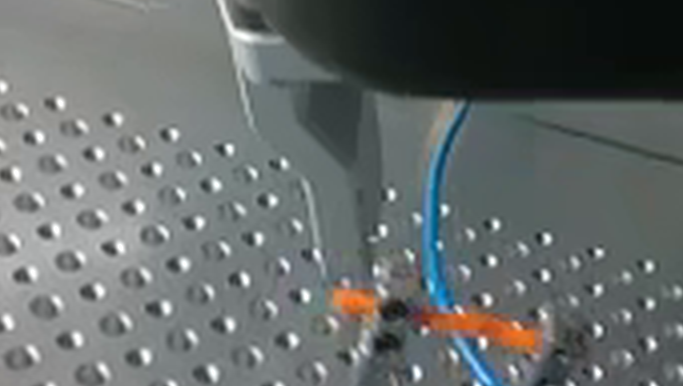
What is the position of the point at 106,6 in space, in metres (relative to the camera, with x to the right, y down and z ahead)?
(-0.091, -0.073, 0.492)

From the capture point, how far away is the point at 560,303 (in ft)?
1.385

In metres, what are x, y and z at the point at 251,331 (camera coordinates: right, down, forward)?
(-0.028, 0.043, 0.385)

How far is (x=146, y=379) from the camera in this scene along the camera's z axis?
36.5cm

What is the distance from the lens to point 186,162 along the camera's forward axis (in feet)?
1.442

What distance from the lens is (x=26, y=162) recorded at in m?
0.421

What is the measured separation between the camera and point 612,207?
1.527 feet

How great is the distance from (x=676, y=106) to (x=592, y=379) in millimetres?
175

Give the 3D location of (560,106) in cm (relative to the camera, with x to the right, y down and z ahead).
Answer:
(9.2, -3.6, 50.7)

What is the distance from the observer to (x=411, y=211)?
1.447 feet

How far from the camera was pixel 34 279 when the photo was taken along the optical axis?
0.386 metres

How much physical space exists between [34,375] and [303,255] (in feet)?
0.321

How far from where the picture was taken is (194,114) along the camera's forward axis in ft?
1.494

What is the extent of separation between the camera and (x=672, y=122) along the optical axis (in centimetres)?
51.6

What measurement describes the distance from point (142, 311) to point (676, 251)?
20.1cm
